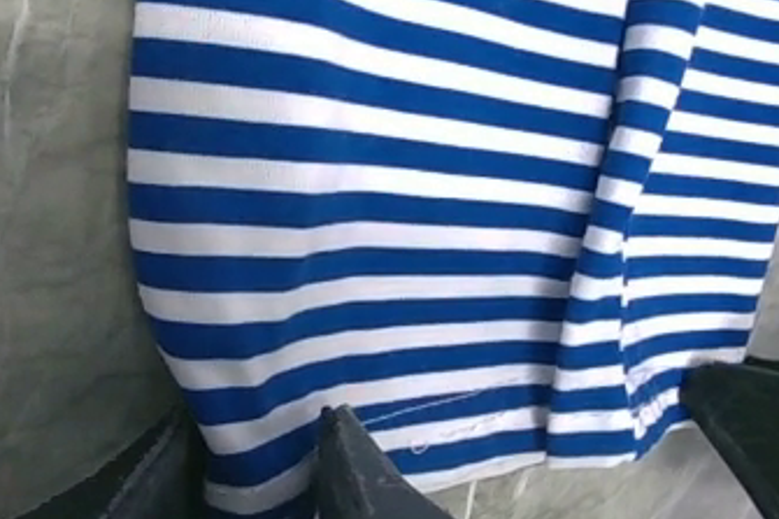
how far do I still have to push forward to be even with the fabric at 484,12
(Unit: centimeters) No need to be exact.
6 cm
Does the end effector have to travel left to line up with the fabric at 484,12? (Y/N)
N
